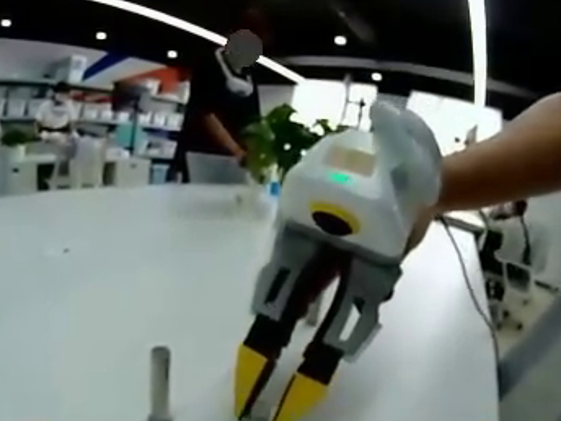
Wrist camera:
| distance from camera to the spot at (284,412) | 18.3 cm. |
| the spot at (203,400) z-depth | 21.4 cm. |
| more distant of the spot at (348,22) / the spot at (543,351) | The spot at (348,22). |
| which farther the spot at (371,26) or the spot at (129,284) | The spot at (371,26). |
